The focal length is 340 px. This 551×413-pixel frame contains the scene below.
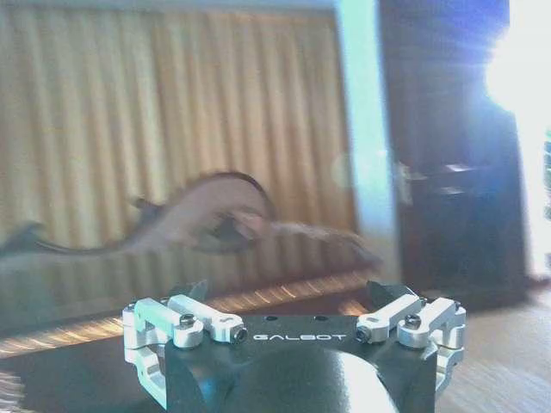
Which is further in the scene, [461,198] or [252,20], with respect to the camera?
[252,20]

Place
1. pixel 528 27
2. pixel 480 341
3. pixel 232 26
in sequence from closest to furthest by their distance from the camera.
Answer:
pixel 480 341 → pixel 528 27 → pixel 232 26

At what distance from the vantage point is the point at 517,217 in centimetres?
211.9

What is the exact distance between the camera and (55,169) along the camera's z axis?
2.303 m

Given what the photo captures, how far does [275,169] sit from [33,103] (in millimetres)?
1768

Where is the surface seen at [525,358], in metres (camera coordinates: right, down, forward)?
(1.222, 0.724, 1.608)

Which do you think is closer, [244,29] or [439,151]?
[439,151]

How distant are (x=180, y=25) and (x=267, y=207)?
5.243 feet

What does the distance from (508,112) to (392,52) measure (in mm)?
828

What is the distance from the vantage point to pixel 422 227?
206.6 cm

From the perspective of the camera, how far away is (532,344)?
1.720 meters

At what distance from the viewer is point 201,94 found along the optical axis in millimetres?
2615

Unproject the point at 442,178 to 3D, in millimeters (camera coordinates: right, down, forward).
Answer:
(1051, -184, 2058)

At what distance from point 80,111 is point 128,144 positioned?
38.7 cm

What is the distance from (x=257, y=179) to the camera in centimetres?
271.1

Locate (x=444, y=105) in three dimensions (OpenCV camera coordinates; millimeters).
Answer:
(1053, -628, 2037)

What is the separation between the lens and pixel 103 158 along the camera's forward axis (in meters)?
2.387

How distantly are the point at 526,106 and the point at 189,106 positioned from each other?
2390 mm

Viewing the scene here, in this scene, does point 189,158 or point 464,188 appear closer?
point 464,188

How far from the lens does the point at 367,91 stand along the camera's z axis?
224.0 centimetres

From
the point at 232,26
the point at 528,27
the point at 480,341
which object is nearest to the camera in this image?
the point at 480,341

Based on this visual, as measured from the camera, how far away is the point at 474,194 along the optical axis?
2083 millimetres

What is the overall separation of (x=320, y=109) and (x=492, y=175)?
141.4cm
